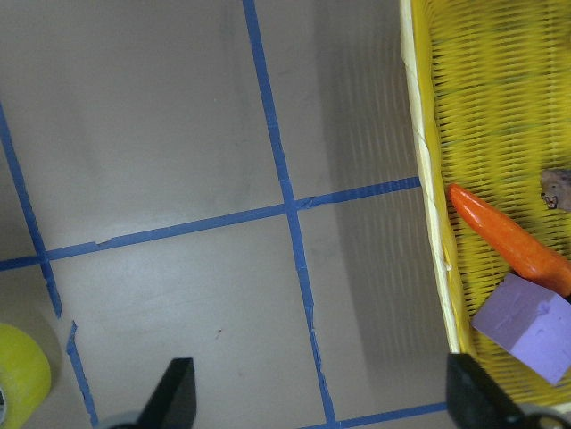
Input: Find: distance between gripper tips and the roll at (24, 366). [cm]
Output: 35.7 cm away.
